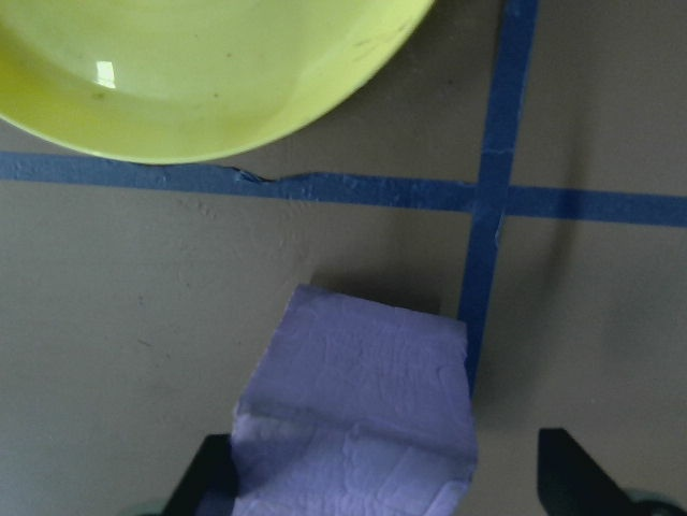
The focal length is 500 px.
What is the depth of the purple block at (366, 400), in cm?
12.9
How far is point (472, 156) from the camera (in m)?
0.154
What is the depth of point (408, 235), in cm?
16.6
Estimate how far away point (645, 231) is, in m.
0.157
